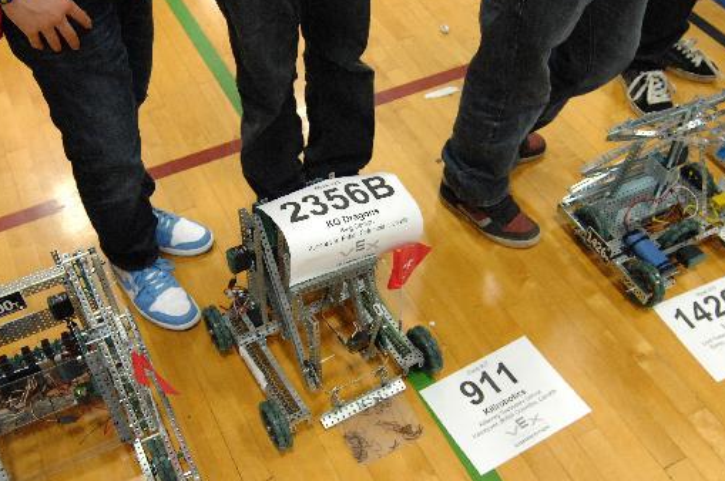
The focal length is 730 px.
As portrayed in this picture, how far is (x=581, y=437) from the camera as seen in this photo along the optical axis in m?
2.12

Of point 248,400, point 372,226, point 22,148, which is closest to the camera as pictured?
point 372,226

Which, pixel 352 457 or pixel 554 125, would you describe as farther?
pixel 554 125

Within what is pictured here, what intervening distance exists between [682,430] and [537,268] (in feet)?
2.22

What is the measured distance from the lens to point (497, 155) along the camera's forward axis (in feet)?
7.68

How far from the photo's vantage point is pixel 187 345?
2283 mm

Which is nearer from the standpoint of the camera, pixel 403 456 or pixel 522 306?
pixel 403 456

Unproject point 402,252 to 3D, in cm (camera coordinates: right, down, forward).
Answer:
(10, 3, 195)

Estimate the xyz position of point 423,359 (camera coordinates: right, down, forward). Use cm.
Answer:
(18, 36, 217)

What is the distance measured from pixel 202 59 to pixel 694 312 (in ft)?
7.48

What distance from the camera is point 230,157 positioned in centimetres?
287

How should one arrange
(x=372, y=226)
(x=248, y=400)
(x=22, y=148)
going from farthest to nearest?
(x=22, y=148), (x=248, y=400), (x=372, y=226)

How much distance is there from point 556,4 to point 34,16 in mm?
1229

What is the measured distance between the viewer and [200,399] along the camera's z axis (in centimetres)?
216

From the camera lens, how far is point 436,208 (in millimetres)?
2708

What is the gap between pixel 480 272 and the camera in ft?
8.24

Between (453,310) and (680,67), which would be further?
(680,67)

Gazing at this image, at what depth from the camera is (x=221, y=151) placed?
114 inches

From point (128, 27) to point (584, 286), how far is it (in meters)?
1.64

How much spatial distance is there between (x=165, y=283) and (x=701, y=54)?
2485 mm

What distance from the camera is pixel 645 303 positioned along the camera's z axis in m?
2.40

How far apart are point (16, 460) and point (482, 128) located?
1.69 meters

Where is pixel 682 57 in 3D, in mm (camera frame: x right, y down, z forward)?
(1369, -782, 3262)
